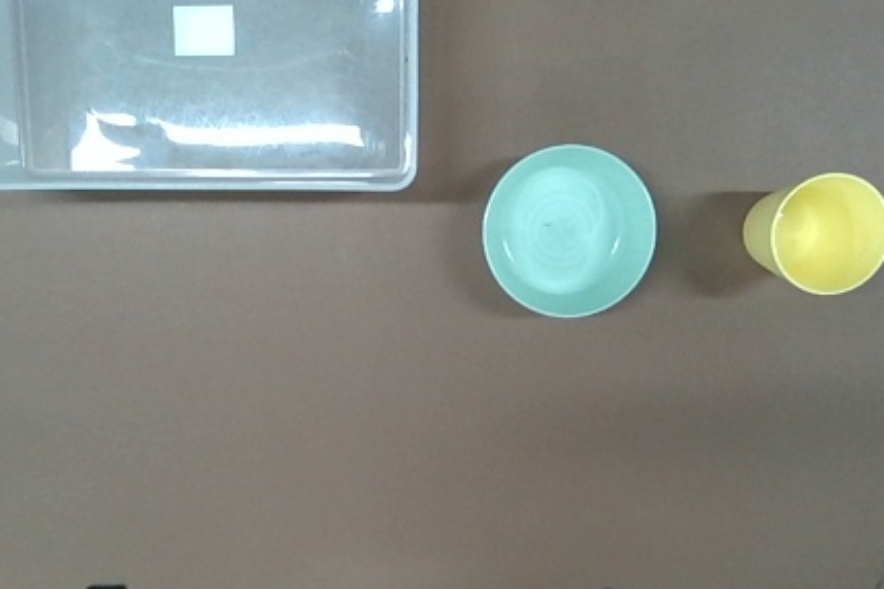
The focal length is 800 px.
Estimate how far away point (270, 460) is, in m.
0.64
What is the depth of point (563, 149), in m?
0.55
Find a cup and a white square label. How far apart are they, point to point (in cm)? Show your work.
Cup: at (823, 233), depth ≈ 55.6 cm
White square label: at (205, 27), depth ≈ 58.8 cm
Difference across the image ≈ 46.8 cm
Depth difference = 58.8 - 55.6 = 3.2 cm
Distance = √(difference across the image² + depth difference²) = √(46.8² + 3.2²) = 46.9 cm
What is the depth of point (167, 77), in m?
0.59
